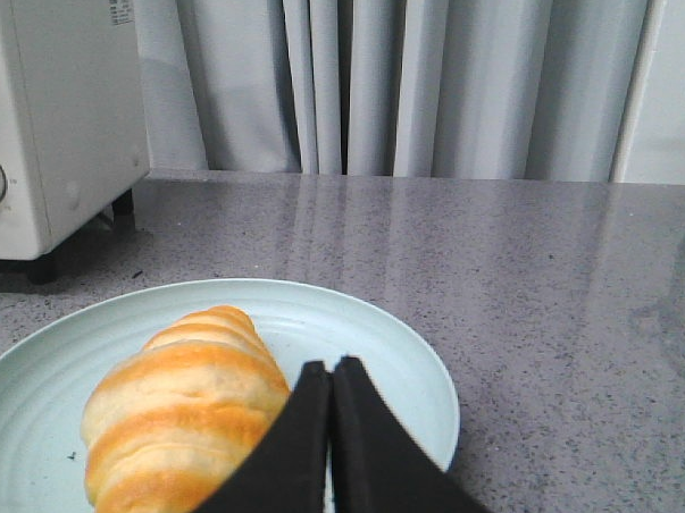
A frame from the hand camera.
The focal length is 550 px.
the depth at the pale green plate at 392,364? 27.2 centimetres.
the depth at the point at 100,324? 28.8 centimetres.
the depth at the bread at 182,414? 19.7 centimetres.
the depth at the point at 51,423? 24.0 centimetres.
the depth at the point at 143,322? 30.1 centimetres.
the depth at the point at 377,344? 28.5 centimetres.
